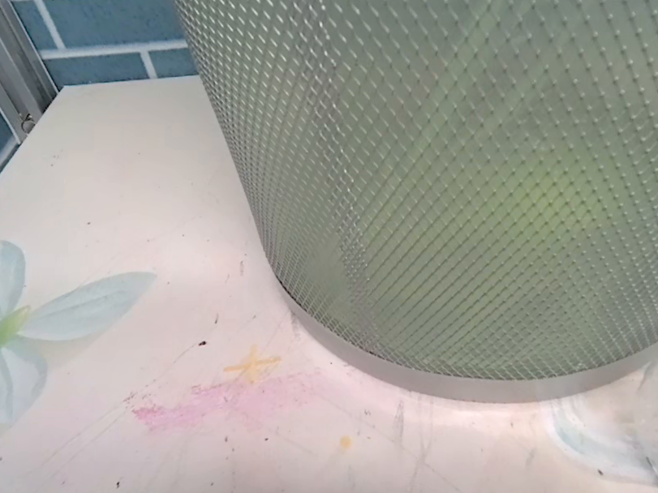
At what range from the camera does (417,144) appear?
13.0 cm

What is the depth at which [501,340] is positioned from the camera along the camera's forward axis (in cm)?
17.3

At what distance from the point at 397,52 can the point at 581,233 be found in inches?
2.67

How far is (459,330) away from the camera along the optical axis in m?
0.171

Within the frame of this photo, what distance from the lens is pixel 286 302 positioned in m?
0.259

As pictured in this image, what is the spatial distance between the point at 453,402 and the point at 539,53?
0.445 feet

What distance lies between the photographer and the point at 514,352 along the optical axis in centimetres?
17.7

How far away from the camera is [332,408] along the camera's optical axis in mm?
215

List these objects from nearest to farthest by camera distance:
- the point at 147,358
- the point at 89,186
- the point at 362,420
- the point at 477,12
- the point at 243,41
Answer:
the point at 477,12, the point at 243,41, the point at 362,420, the point at 147,358, the point at 89,186

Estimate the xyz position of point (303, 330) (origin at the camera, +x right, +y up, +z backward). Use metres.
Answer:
(-0.010, -0.036, -0.246)

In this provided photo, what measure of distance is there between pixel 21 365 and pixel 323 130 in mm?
198

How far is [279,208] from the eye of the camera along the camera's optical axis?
0.581 ft

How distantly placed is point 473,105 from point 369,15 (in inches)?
1.10

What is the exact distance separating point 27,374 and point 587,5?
0.844 feet

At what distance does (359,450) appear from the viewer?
0.656 feet

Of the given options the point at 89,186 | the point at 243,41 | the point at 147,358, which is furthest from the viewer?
the point at 89,186

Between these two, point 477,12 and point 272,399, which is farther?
point 272,399

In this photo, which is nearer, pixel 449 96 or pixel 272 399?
pixel 449 96

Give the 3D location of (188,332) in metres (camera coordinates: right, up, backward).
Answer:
(-0.063, -0.038, -0.257)

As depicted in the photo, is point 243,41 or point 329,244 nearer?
point 243,41

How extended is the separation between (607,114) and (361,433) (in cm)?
13.8

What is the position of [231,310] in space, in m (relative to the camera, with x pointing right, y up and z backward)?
(-0.045, -0.029, -0.262)

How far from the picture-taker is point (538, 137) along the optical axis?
12.0cm
